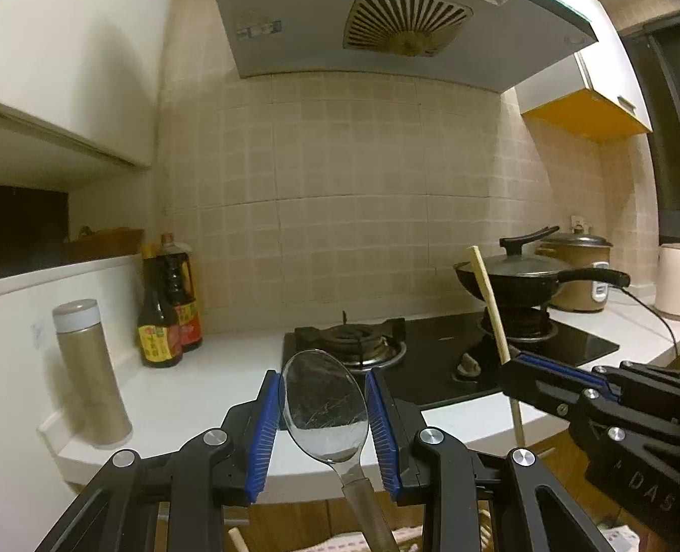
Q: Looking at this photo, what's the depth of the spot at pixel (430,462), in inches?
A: That's 2.7 in.
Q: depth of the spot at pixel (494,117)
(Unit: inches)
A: About 35.7 in from the camera.
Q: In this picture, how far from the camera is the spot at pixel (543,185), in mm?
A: The camera is 967 mm from the spot at pixel (543,185).
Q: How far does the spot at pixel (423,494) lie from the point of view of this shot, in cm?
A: Close to 6.4 cm.
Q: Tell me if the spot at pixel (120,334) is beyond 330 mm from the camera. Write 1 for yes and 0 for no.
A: 1
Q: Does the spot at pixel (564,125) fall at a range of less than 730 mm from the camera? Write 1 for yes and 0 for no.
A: 0
